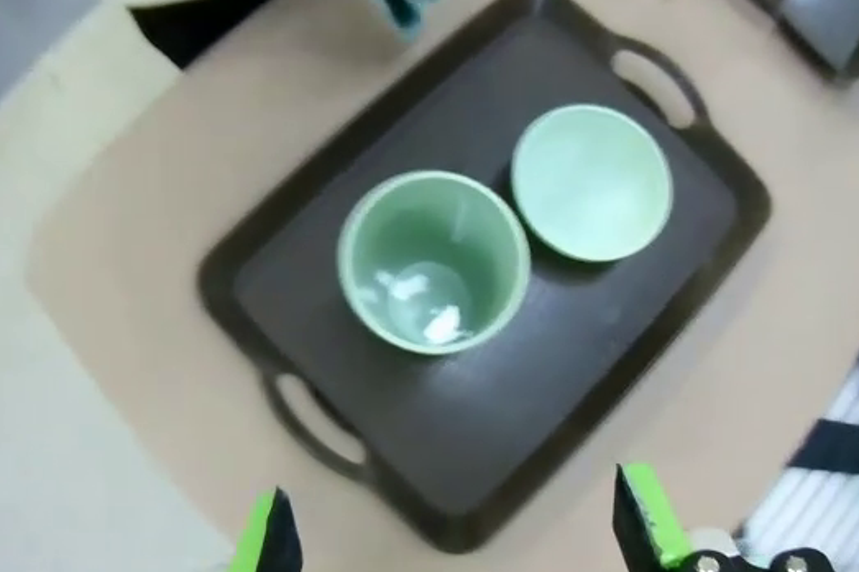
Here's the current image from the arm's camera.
### Quick check: the tray located at (462, 434) wider than 20 cm? Answer yes or no.
Yes.

### What depth would a depth sensor at the camera report for the green bowl located at (590, 171)? (in cm) Round it. Tell me briefly.
Around 41 cm.

### how far is it the green bowl located at (590, 171) to the tray located at (462, 434)
(in cm) Round it. Tell me briefly.
approx 21 cm

### What distance separates the tray located at (462, 434) from the camera? (in cm) Round it. Tell me briefly.
42 cm, roughly.

